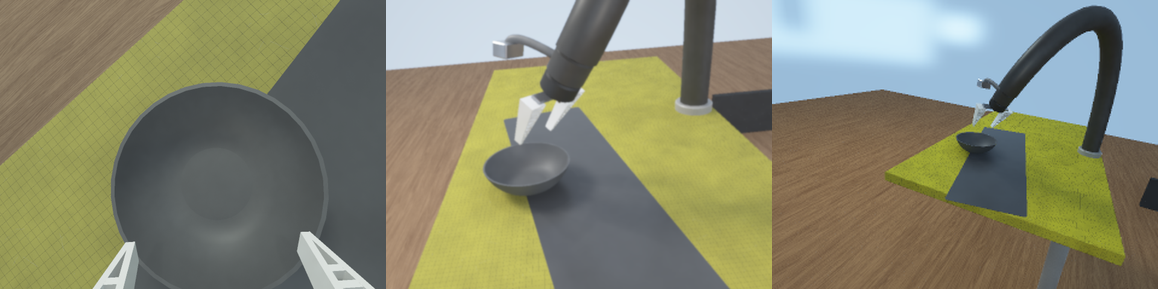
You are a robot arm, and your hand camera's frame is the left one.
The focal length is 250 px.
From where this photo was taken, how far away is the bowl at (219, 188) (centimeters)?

22.3

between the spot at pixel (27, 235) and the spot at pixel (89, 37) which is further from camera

spot at pixel (89, 37)

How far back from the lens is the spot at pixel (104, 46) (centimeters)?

122.8

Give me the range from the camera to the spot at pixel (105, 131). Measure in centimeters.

24.5

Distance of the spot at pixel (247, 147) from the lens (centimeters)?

22.1

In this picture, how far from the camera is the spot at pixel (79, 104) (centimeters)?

25.1

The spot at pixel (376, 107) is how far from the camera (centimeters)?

21.5

